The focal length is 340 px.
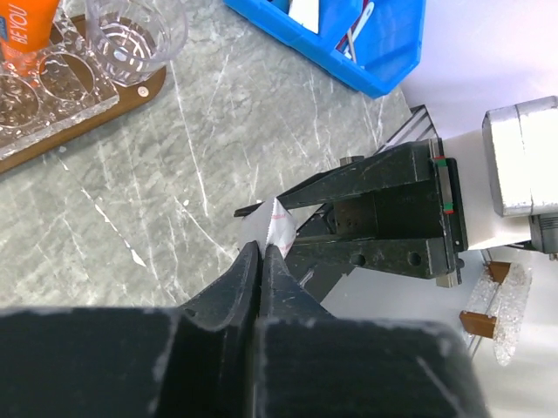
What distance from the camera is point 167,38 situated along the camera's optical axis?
0.349 m

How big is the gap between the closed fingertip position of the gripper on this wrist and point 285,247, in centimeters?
1.2

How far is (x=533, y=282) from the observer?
0.875 m

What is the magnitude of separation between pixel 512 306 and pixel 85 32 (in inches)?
37.15

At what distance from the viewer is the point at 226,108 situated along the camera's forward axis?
46.3cm

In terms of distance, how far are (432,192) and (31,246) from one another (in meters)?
0.361

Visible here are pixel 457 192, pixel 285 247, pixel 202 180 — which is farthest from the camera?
pixel 202 180

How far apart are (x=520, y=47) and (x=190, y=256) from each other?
63.4 cm

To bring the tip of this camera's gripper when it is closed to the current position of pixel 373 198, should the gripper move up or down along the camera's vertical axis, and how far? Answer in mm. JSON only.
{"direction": "up", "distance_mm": 26}

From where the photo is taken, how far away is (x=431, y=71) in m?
0.687

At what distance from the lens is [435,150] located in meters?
0.180

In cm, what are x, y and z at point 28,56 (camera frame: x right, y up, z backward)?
(-18.6, 11.5, -25.1)

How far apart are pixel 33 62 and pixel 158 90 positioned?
14.2 centimetres

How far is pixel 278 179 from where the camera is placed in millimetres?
509

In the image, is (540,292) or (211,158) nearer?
(211,158)

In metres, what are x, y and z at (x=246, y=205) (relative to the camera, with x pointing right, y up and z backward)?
(-0.044, 0.008, -0.475)

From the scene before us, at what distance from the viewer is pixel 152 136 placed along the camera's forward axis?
405 millimetres

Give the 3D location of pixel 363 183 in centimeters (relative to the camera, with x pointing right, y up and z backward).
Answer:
(4.8, 1.6, -19.1)

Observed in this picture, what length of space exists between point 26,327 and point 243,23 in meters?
0.532

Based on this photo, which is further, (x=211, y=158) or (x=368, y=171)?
(x=211, y=158)

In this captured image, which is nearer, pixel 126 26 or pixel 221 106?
pixel 126 26

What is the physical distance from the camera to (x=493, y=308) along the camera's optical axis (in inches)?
30.13

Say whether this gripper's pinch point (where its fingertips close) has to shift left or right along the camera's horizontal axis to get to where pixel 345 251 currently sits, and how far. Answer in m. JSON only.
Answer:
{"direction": "right", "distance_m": 0.046}

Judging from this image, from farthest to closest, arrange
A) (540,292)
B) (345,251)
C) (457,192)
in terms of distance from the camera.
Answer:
1. (540,292)
2. (345,251)
3. (457,192)

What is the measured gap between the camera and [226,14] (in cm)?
46.9

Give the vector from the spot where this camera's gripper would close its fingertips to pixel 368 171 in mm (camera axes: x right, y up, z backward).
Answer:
(56, 39, -39)

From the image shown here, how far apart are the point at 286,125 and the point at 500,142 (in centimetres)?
40.9
